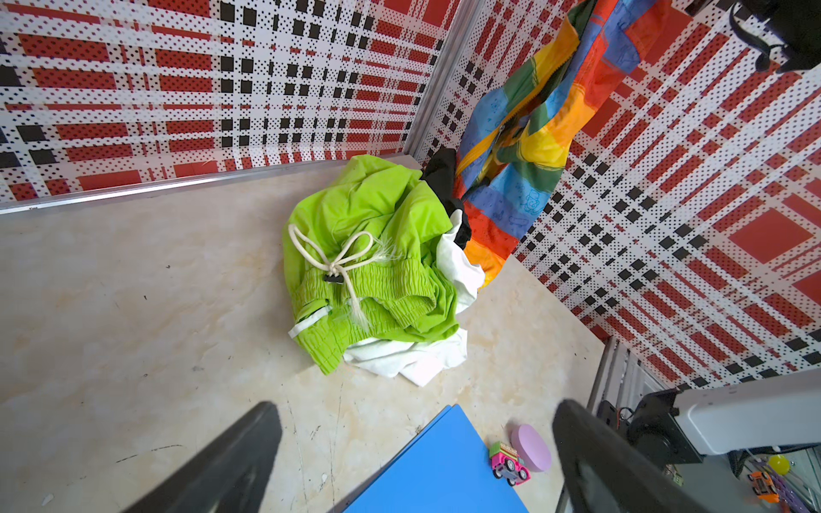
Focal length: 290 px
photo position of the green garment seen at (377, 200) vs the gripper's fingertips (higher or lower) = higher
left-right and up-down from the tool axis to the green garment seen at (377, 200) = left 5.2 cm, down 4.1 cm
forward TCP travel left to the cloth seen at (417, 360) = 26.5 cm
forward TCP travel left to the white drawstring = 25.7 cm
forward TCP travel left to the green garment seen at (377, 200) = 36.6 cm
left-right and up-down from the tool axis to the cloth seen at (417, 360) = right 0.7 cm, down 24.7 cm
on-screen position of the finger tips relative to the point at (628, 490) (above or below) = above
